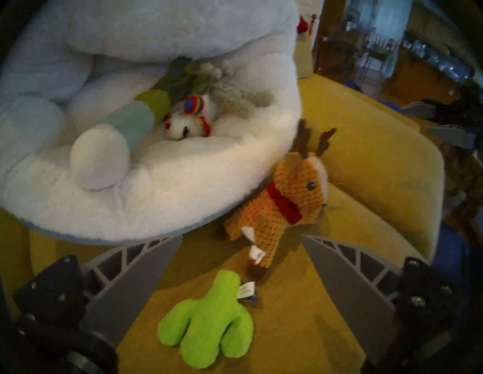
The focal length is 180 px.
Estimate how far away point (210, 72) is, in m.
0.251
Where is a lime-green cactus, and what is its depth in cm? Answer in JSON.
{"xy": [209, 320], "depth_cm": 17.0}
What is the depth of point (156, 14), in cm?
15.5
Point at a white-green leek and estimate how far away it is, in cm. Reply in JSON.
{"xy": [114, 135], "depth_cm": 16.0}
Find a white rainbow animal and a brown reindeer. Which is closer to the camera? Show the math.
White rainbow animal: pixel (188, 123), depth ~ 26.0 cm
Brown reindeer: pixel (282, 206), depth ~ 22.3 cm
Comparison: 22.3 < 26.0
Answer: brown reindeer
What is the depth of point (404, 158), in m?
0.431
